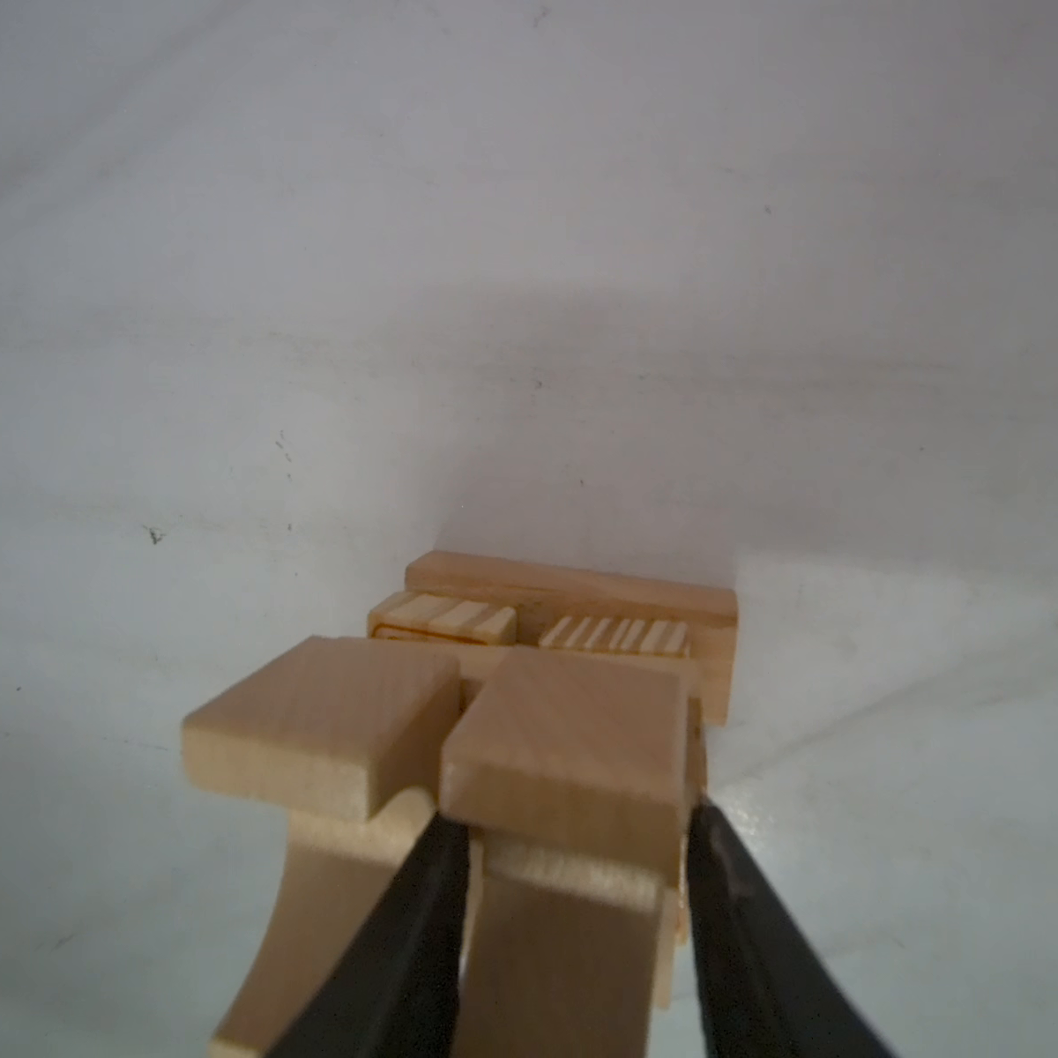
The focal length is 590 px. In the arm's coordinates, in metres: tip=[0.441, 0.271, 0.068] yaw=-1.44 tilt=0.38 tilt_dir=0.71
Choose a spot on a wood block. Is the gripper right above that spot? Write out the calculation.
Wood block: pixel (321, 736)
Where the gripper would land: (567, 839)
Gap right in the picture ≈ -0.029 m
Gap up in the picture ≈ 0.024 m
Picture right, in the arm's axes = (cos(yaw), sin(yaw)) = (cos(-1.44), sin(-1.44)) = (0.130, -0.991)
Picture up, in the arm's axes = (-sin(yaw), cos(yaw)) = (0.991, 0.130)
Move = gap right × picture right + gap up × picture up = -0.029 × (0.130, -0.991) + 0.024 × (0.991, 0.130) = (0.020, 0.032) m
Target = tip + move = (0.441, 0.271) + (0.020, 0.032) = (0.461, 0.303) m
Distance to move = √(0.020² + 0.032²) = 0.038 m
Lined up (within 0.02 m)? 0.038 ≥ 0.02, so no
